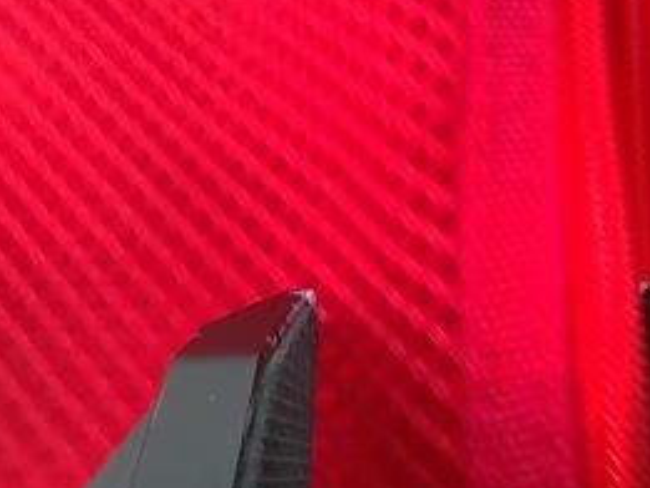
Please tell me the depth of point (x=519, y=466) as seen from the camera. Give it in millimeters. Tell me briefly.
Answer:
Roughly 91 mm from the viewpoint.
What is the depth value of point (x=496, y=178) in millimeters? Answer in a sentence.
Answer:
It's roughly 101 mm from the lens.
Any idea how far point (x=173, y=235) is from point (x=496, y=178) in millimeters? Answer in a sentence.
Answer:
It's about 39 mm.
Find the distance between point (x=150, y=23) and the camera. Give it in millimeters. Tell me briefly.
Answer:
129 mm or so.
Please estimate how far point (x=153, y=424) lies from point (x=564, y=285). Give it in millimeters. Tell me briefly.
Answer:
About 44 mm.
